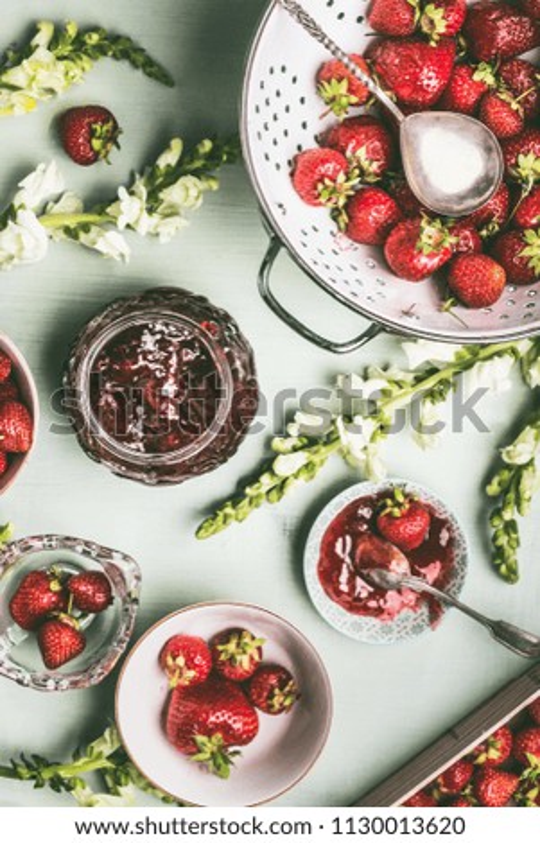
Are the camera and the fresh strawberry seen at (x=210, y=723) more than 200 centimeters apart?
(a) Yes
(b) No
b
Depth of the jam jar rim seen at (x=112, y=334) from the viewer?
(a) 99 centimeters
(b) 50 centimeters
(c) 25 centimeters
a
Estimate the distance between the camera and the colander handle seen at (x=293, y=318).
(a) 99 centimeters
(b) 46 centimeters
a
